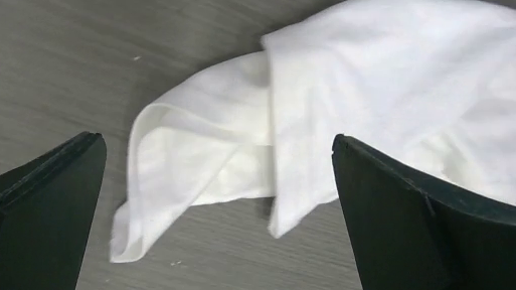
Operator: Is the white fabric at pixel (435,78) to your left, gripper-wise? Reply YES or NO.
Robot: NO.
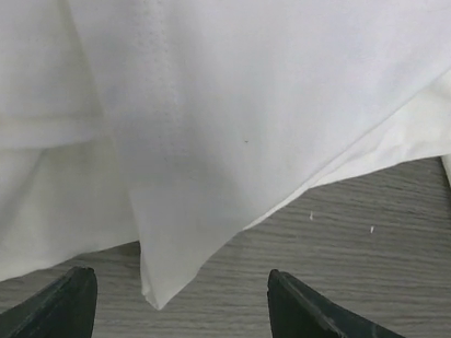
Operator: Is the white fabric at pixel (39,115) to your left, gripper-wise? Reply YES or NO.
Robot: YES.
